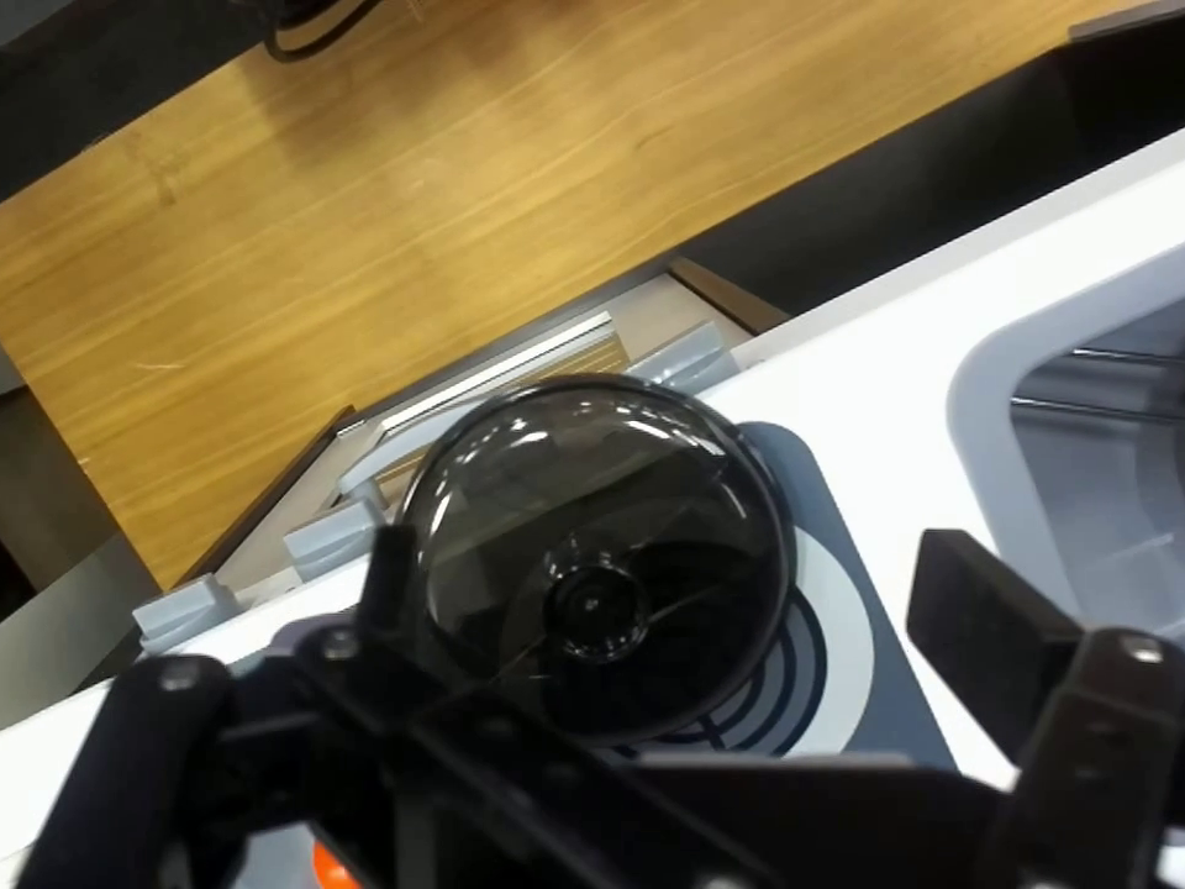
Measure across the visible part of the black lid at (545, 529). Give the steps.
True size ≈ 11.9 cm
Edges: (417, 472), (774, 631)
Size in pixels = √((774 - 417)² + (631 - 472)²) = 391 px
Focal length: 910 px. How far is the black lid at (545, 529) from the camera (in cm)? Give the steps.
Distance from the camera = focal length · true size / size in pixels = 910 · 11.9 / 391 = 27.7 cm
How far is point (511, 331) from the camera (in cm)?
75.4
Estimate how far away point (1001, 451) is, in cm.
26.2
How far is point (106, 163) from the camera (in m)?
0.76
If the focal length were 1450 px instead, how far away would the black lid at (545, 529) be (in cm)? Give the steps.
Distance from the camera = focal length · true size / size in pixels = 1450 · 11.9 / 391 = 44.1 cm
